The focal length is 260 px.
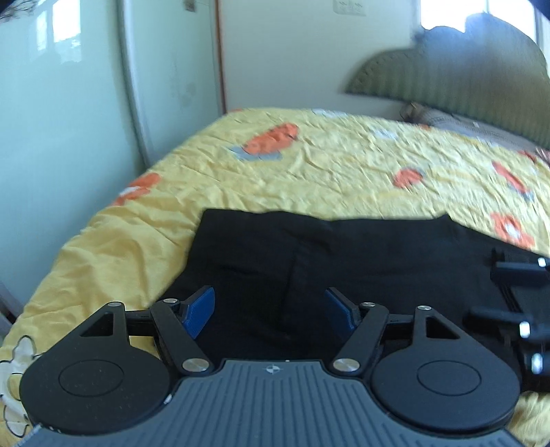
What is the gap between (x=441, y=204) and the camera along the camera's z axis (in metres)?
0.321

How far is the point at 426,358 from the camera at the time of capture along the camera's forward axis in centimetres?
5.7

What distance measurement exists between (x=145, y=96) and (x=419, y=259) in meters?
0.965

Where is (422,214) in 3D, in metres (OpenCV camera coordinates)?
(0.202, -0.022, 0.300)

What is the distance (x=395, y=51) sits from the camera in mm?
1036

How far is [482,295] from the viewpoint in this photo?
0.605 feet

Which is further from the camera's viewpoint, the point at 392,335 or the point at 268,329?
the point at 268,329

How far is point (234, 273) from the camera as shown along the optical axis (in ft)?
0.697

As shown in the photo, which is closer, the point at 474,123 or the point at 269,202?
the point at 269,202

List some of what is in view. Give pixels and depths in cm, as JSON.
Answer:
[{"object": "green headboard", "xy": [463, 86], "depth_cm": 100.7}]

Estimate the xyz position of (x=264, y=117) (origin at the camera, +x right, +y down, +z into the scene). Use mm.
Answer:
(-19, -301, 633)

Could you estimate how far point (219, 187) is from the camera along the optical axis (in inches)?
13.38

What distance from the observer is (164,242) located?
25.0 cm

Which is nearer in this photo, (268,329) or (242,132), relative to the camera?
(268,329)

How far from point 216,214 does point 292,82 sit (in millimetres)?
1366

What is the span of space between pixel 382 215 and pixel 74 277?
354 mm

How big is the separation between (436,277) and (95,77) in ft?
3.044

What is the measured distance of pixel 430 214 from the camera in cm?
30.0
